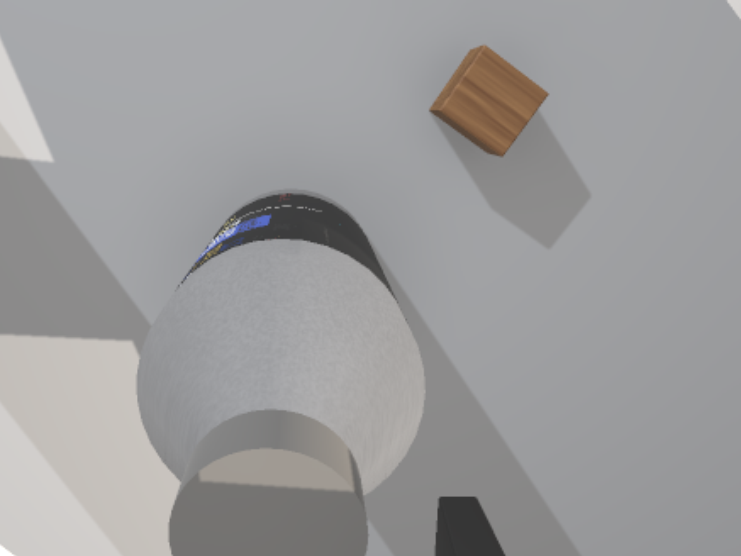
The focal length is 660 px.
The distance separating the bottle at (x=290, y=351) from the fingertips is 3.6 cm.
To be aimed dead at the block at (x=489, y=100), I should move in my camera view up.
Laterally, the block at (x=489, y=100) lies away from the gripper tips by 7.2 cm to the right.
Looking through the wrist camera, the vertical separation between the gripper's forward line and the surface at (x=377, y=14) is 9.1 cm up.
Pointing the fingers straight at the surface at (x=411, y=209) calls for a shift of 5.0 cm to the right and 2.3 cm up.
